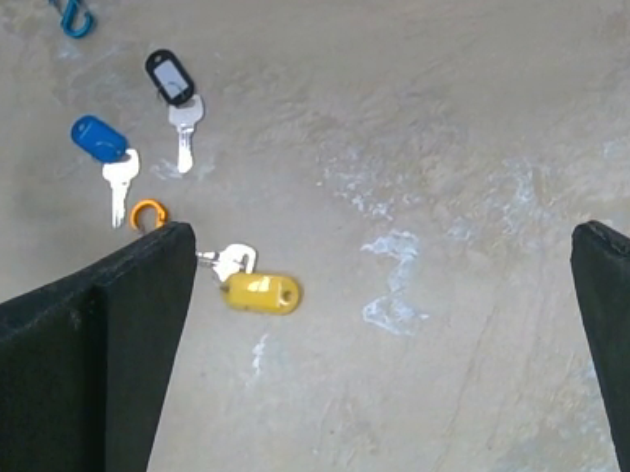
Operator: To find the blue S-shaped hook in a copy of this photo flipped top-to-bottom, should you look on the right or left?
Robot: left
Operator: If the photo were rotated 90 degrees clockwise, which would be further left: the blue S-shaped hook or the blue-tagged key @ x=91, y=134?
Robot: the blue-tagged key
Operator: If x were measured leftward from the right edge, which of the blue-tagged key @ x=91, y=134 and the image centre would have the higher x, the object or the centre?
Robot: the object
Operator: Which half of a non-mirrored copy of this photo contains the blue S-shaped hook, left or right?
Robot: left
